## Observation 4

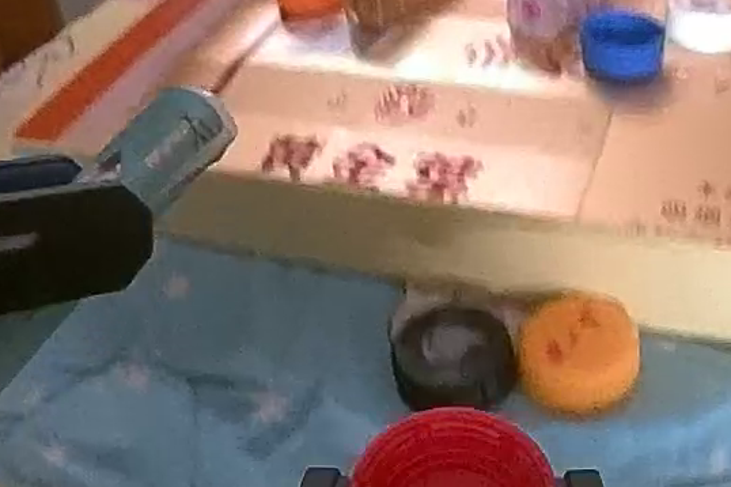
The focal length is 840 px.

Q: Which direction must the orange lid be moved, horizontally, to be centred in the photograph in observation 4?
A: left
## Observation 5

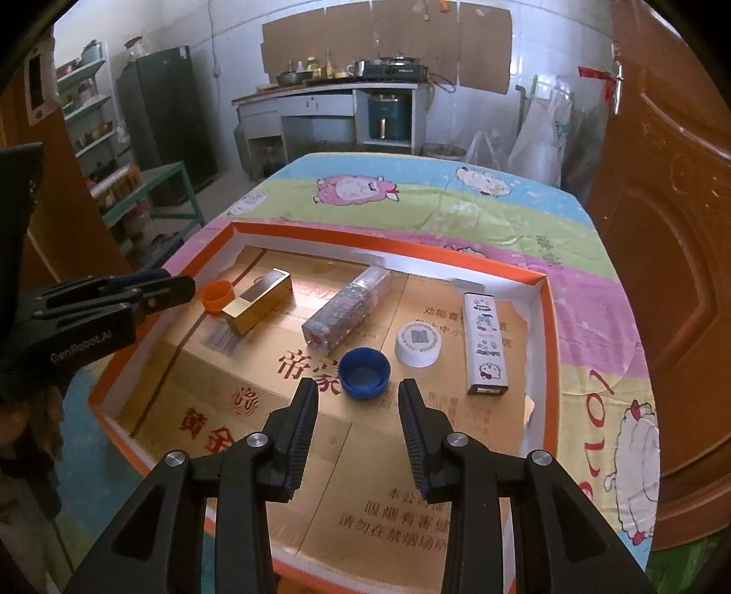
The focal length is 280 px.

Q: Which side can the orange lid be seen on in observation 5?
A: left
